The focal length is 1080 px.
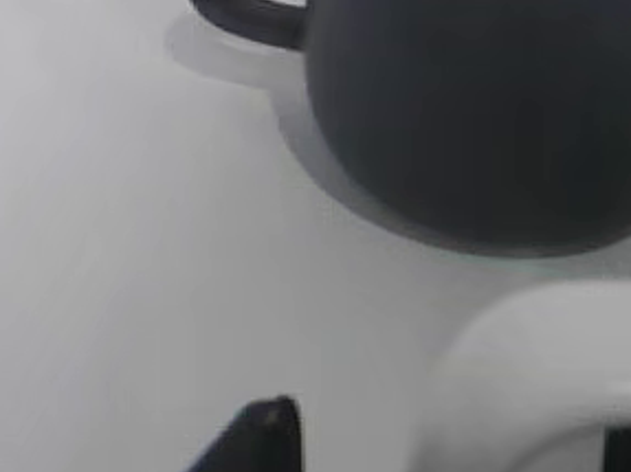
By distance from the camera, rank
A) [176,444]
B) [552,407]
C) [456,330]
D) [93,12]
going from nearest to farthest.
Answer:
[552,407] → [176,444] → [456,330] → [93,12]

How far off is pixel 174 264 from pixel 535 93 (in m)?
0.075

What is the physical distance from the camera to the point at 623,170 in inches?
7.72

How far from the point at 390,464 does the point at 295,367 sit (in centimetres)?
2.6

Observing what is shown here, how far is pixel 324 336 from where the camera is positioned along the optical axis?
191 mm

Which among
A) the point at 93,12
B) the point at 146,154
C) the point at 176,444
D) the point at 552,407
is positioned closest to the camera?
the point at 552,407

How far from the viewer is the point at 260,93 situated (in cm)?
25.6

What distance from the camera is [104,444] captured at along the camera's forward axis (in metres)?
0.173

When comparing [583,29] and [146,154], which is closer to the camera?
[583,29]

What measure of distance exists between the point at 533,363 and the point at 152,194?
144 millimetres

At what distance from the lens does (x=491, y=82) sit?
0.184 metres

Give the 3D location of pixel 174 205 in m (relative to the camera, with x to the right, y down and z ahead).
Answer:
(-0.028, -0.006, 0.222)

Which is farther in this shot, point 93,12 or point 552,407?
point 93,12

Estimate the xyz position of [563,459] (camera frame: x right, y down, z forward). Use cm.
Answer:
(3.9, 3.6, 17.0)

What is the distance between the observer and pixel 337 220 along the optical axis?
0.218m

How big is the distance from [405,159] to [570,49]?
0.128 ft

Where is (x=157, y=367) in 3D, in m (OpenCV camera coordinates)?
(-0.026, 0.022, 0.186)

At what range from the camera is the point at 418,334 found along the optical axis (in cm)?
19.2

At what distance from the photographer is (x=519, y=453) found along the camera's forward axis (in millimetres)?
92

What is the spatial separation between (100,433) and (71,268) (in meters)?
0.041

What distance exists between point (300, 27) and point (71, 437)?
10.8cm

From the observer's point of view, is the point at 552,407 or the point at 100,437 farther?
the point at 100,437

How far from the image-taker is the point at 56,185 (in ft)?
0.742
